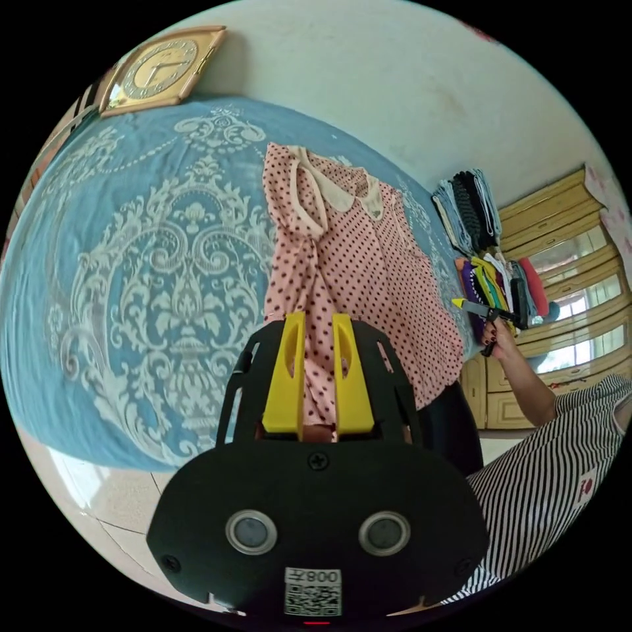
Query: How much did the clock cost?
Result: I can't tell the clock's price from a photo.
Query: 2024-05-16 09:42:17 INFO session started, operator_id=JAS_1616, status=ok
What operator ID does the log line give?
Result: JAS_1616
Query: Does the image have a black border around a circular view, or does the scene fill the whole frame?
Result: The scene appears in a circular fisheye view with black corners around it.
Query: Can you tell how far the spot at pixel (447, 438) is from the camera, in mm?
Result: 336 millimetres
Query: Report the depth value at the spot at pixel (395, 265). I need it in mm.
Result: 381 millimetres
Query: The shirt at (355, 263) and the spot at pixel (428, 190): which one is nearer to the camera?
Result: the shirt at (355, 263)
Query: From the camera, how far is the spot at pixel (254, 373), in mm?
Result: 79 millimetres
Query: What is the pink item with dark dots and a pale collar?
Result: It is a polka-dot blouse.
